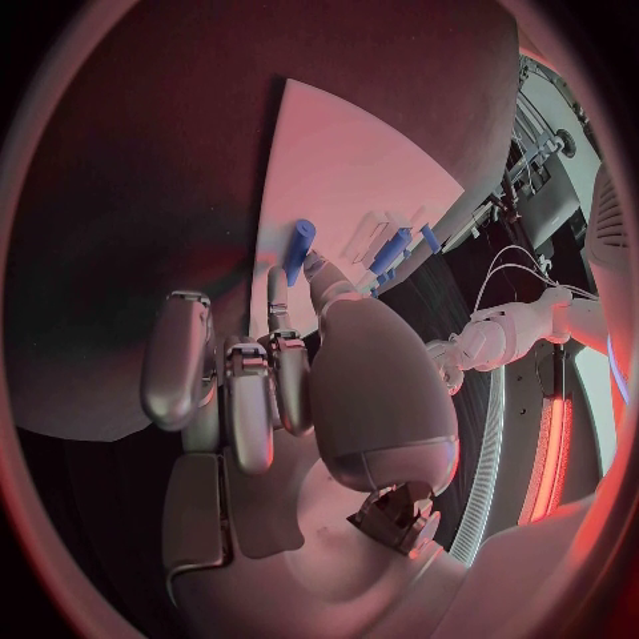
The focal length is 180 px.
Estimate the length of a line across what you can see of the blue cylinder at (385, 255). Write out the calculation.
Real size ≈ 6.0 cm
Opposite edges: (373, 270), (409, 229)
Apparent size = √((409 - 373)² + (270 - 229)²) = 55 px
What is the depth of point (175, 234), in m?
0.072
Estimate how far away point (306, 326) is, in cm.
34.8
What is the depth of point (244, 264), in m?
0.123
